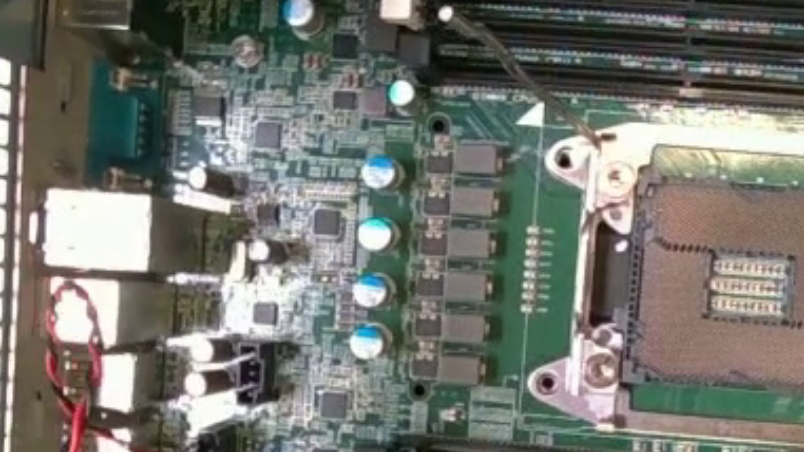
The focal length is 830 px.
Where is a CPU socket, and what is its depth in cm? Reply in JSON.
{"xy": [764, 267], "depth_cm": 20.5}
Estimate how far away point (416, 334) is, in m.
0.211
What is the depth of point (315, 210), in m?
0.211
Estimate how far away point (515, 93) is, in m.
0.207
